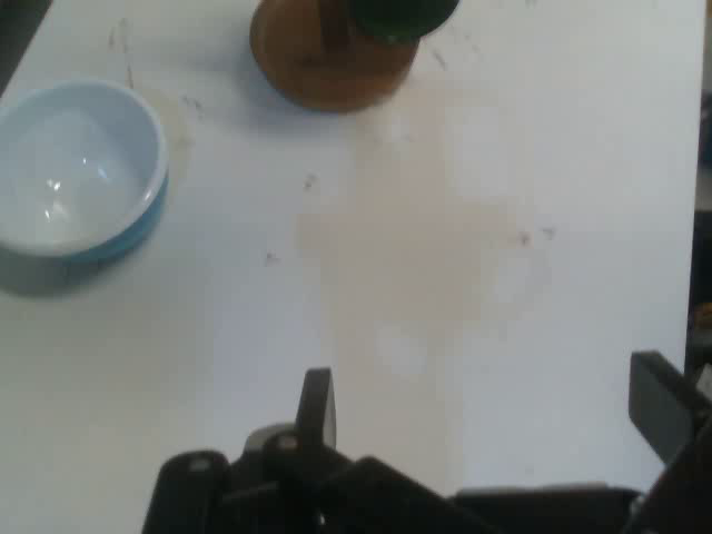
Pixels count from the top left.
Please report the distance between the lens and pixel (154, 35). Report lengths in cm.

Relative to the camera, pixel (154, 35) sits at a depth of 60 cm.

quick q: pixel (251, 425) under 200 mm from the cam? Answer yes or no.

no

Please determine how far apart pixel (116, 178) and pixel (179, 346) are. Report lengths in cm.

The straight-line distance between pixel (116, 178) and pixel (179, 346) is 15 cm.

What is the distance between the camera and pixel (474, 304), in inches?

The distance from the camera to pixel (474, 304) is 20 in.

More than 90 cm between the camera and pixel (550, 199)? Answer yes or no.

no

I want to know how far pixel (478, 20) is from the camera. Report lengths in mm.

Along the camera's viewing axis, pixel (478, 20) is 604 mm out.

